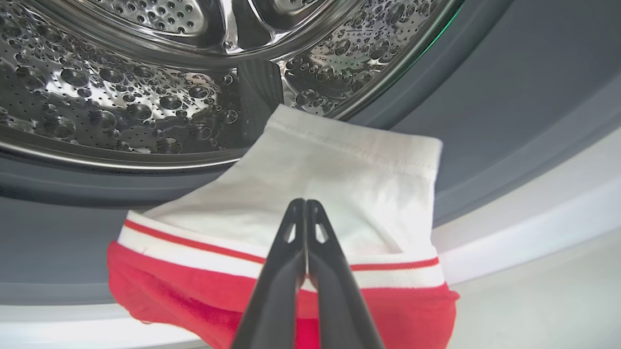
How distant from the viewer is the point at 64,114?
0.27 metres

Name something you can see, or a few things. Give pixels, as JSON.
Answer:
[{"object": "drum", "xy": [112, 74]}]

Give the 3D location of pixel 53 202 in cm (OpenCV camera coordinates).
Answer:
(-15.1, 1.7, 15.0)

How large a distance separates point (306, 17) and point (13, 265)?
0.38 m

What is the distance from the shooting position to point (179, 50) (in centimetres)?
37.8

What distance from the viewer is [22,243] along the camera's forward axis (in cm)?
12.3

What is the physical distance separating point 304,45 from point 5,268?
14.35 inches

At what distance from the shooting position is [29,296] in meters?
0.12

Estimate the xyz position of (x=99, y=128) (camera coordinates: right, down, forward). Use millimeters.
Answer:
(-228, -49, 282)

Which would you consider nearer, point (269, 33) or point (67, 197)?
point (67, 197)

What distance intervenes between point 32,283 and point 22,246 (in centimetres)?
2.1

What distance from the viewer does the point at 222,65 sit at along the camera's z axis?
15.09 inches

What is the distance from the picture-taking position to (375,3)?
326 mm

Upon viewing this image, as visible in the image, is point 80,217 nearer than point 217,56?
Yes

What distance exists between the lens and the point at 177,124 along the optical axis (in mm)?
319

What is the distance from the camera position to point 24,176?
0.475 ft
